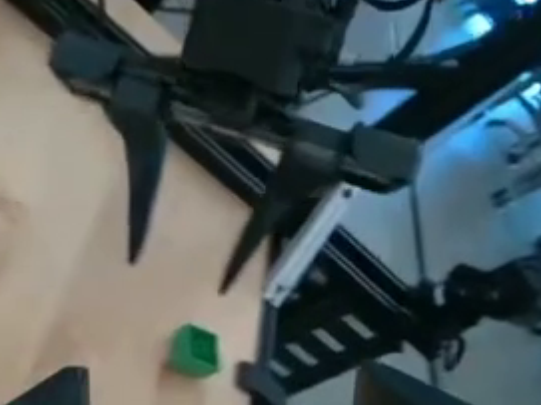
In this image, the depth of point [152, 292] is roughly fifty-one centimetres.
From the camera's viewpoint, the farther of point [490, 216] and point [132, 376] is point [490, 216].
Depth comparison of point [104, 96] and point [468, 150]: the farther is point [468, 150].
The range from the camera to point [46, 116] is fifty-three centimetres.
